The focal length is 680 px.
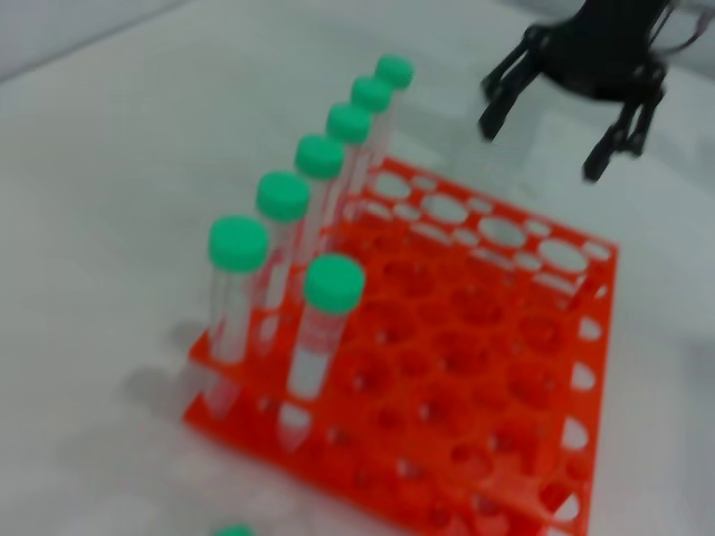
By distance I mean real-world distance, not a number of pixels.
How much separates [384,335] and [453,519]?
87 millimetres

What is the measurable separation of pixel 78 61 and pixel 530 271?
1.220ft

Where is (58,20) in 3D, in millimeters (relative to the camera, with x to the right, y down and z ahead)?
(-210, -181, 496)

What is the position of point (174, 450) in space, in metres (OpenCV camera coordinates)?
(-0.079, 0.081, 0.307)

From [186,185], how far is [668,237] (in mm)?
369

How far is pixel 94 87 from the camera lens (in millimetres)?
498

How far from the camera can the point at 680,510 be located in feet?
1.147

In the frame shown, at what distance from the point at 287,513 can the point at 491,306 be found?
0.140m

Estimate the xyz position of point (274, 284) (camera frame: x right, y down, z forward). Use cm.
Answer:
(-3.3, 0.6, 29.9)

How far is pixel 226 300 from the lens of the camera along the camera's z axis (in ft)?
0.841

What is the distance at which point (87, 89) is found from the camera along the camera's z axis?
493 mm

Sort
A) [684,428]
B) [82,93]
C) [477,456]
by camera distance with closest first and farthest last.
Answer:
1. [477,456]
2. [684,428]
3. [82,93]

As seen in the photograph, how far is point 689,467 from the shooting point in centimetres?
37.2

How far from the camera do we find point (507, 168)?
1.821 ft

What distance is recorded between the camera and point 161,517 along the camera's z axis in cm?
28.3

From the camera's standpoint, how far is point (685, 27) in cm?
79.2

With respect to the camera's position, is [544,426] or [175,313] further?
[175,313]

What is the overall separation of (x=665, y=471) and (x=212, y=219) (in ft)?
0.969

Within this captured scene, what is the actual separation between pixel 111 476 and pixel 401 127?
1.214ft

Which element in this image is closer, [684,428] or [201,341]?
[201,341]

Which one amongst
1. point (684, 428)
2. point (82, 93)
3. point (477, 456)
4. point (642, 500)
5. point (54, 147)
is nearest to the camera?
point (477, 456)

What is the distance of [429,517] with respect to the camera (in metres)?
0.302

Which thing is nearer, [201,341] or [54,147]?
[201,341]
